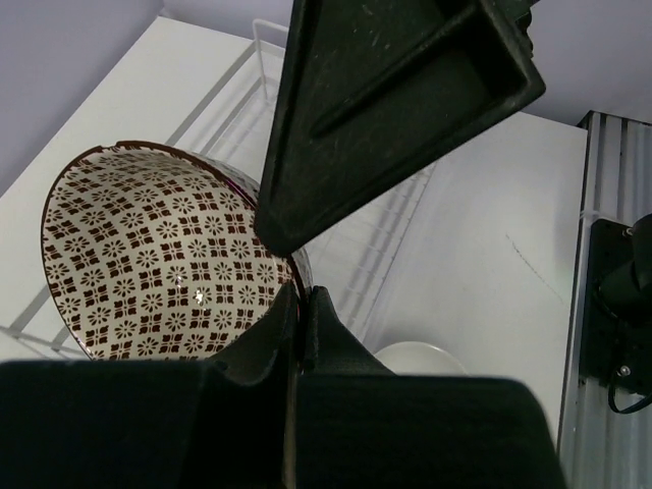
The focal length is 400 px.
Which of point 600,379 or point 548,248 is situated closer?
point 600,379

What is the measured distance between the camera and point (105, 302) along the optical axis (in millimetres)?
185

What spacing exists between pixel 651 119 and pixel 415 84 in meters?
0.657

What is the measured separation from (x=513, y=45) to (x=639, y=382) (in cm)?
46.1

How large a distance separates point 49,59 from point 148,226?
1.616 feet

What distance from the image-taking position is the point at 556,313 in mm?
446

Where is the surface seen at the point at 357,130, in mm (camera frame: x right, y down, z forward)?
(8, -30, 102)

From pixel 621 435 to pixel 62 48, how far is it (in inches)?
31.50

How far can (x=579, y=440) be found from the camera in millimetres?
388

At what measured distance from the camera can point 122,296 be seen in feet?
0.623

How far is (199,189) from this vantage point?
0.175m

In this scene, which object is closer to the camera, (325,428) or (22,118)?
(325,428)

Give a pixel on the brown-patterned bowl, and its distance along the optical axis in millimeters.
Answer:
[164,256], 195 millimeters

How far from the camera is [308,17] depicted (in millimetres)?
96

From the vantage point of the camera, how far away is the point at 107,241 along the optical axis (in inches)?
7.01

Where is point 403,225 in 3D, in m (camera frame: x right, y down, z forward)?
(0.098, -0.027, 0.492)

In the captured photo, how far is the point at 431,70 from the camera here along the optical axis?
3.75 inches

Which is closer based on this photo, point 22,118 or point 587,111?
point 22,118
